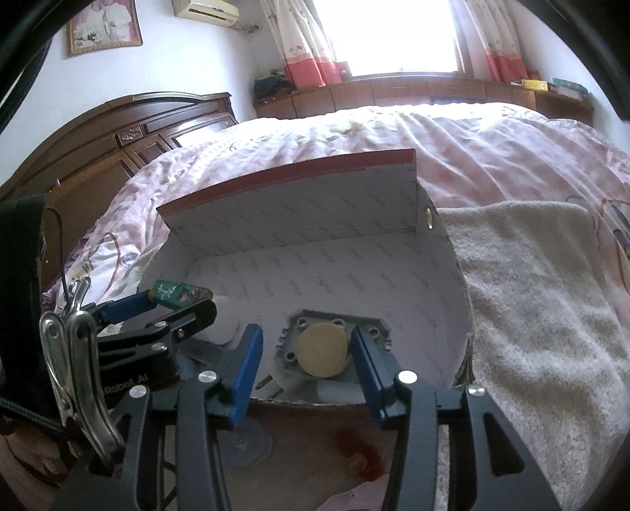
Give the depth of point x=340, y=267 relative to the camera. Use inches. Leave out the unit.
8.5

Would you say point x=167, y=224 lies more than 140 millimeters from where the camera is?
yes

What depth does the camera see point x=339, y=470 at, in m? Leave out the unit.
0.108

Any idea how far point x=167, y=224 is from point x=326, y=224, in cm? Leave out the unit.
18.8

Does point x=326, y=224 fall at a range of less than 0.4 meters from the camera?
yes

